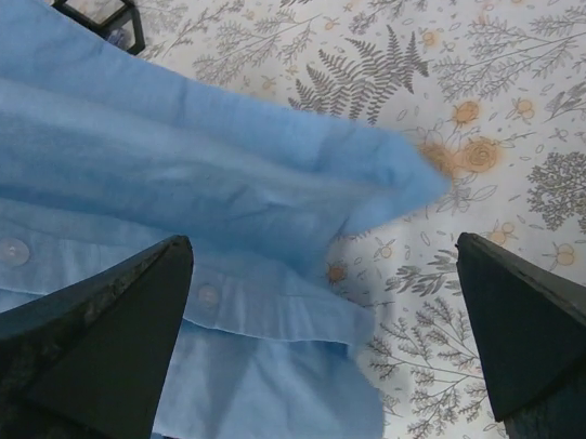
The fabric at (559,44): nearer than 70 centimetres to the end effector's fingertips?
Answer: Yes
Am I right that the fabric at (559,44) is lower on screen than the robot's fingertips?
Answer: No
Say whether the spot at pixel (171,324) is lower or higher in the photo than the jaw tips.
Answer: Lower
